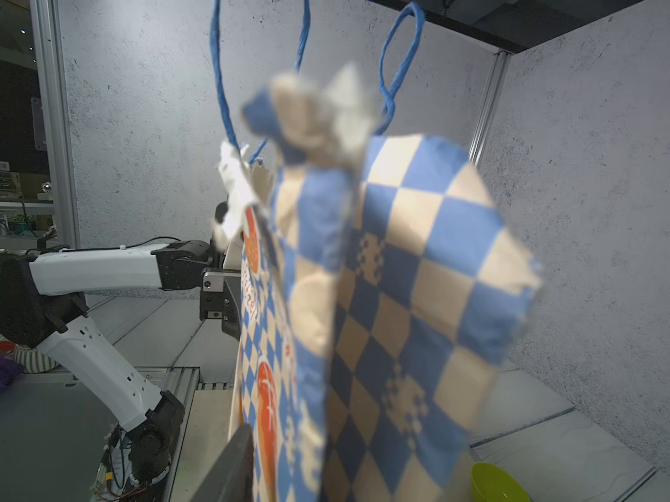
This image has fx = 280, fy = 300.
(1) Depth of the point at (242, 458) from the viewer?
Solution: about 6.5 cm
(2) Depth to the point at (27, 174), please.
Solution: about 62.0 cm
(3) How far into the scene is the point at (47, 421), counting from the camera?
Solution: about 52.6 cm
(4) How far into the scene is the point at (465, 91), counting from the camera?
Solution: about 76.9 cm
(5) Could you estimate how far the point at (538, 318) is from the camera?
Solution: about 65.8 cm
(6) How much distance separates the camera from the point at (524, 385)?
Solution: about 65.7 cm
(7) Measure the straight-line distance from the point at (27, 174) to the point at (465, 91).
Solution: about 108.8 cm
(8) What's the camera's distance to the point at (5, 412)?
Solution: about 52.2 cm
